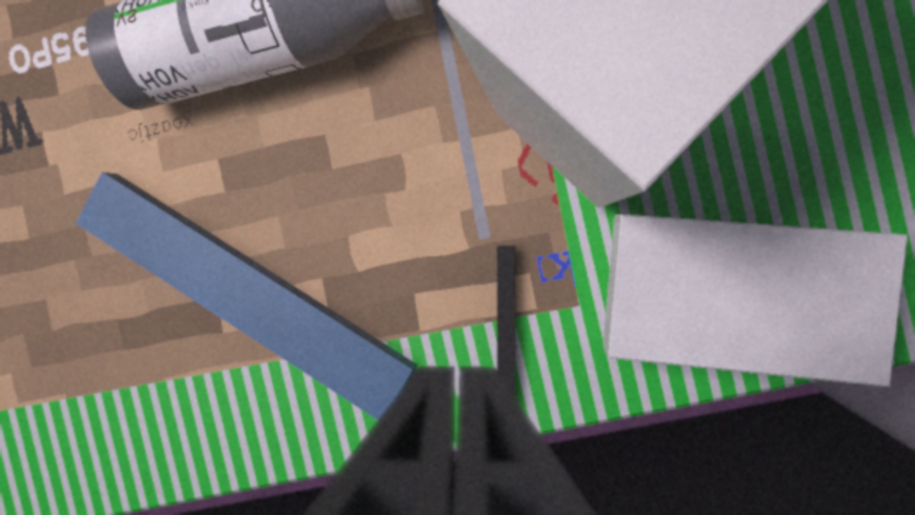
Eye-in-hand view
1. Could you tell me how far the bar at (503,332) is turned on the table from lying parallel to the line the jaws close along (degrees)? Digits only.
89
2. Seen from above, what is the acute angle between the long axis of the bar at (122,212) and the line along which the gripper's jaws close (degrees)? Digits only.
31
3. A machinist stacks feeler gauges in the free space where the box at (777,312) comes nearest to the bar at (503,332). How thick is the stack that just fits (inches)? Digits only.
1.7
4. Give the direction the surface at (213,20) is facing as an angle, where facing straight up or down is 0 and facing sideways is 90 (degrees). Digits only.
10
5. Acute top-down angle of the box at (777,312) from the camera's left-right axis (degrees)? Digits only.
4
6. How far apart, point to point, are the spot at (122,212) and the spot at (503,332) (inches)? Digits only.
8.1
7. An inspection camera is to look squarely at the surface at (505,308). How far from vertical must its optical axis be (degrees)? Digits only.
0
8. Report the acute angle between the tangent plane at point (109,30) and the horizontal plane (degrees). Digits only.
10
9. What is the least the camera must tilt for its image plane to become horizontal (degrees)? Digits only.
9
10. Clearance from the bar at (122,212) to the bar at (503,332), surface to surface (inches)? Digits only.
1.6
